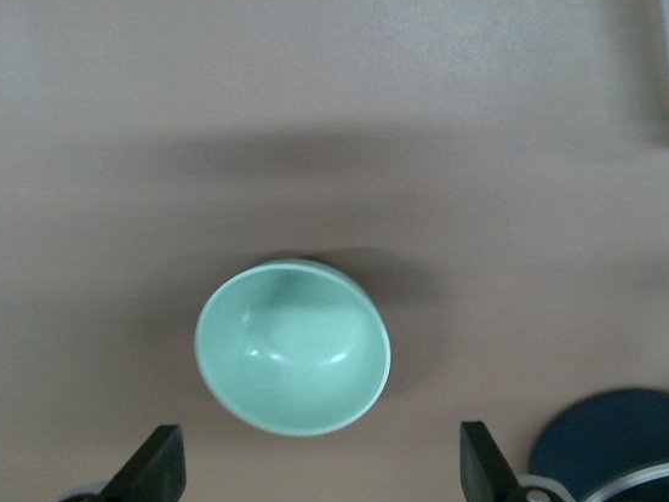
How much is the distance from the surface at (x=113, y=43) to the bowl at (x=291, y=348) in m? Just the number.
0.249
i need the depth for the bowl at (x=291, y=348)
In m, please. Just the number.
0.375
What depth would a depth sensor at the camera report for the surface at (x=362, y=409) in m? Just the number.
0.326
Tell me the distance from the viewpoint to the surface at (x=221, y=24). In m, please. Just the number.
0.302
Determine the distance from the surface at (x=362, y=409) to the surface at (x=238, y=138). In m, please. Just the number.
0.206
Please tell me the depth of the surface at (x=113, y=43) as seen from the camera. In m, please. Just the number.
0.314
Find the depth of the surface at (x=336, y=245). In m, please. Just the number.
0.345
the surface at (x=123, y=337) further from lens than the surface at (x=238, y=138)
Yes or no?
yes
